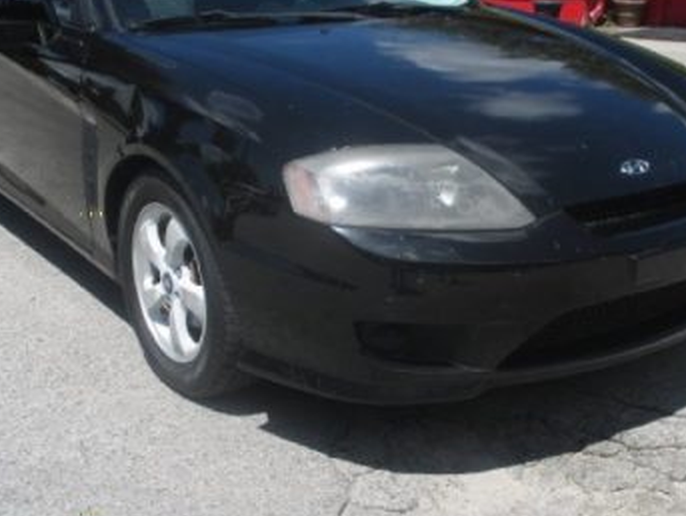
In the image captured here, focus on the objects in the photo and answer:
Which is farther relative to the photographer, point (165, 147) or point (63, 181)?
point (63, 181)

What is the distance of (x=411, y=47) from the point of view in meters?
3.74

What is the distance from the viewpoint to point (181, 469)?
10.3ft

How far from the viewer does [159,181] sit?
3.37 m

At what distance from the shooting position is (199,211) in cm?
315

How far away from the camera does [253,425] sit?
11.1 ft

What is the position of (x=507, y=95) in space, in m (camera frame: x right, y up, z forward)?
(0.49, 0.48, 3.35)

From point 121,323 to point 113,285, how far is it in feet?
1.43

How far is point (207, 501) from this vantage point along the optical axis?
117 inches

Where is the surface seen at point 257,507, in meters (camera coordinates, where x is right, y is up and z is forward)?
(-0.23, -0.66, 2.95)

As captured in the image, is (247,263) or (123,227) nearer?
(247,263)

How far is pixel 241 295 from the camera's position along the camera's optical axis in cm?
308

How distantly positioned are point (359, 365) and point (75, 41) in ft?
5.54

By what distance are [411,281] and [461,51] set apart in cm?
121

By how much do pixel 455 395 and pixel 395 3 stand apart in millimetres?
1932

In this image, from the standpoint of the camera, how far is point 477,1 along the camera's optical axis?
469 centimetres

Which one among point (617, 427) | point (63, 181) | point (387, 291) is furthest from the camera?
point (63, 181)

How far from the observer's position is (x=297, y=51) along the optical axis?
3.56 m

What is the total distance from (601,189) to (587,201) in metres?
0.07

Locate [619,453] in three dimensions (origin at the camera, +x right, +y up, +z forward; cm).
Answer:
(79, -56, 320)

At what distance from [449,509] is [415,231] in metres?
0.74

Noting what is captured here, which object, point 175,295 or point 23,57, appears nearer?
point 175,295

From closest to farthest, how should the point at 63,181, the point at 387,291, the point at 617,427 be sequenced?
the point at 387,291 < the point at 617,427 < the point at 63,181
